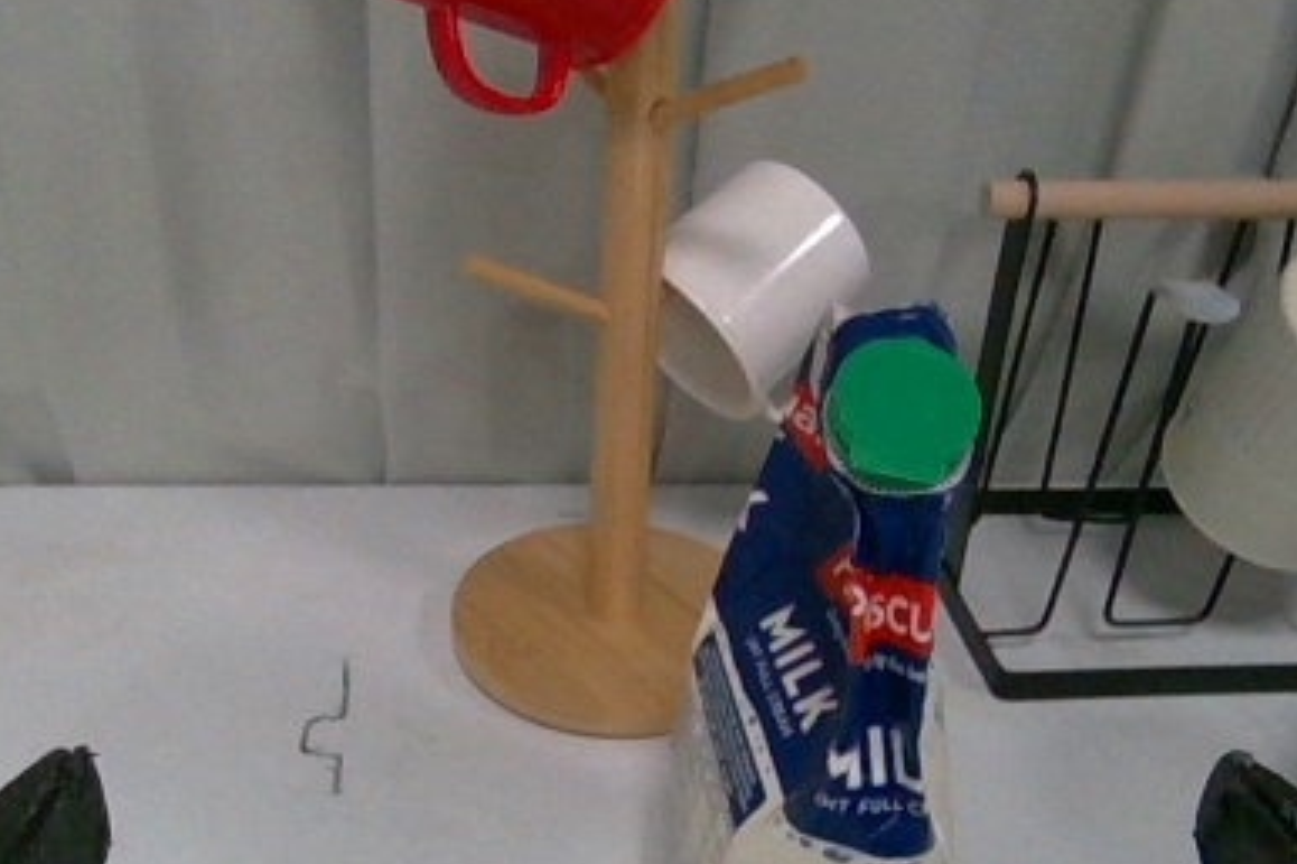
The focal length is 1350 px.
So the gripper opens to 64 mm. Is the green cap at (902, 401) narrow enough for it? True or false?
True.
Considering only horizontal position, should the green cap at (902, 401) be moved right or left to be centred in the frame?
Left.
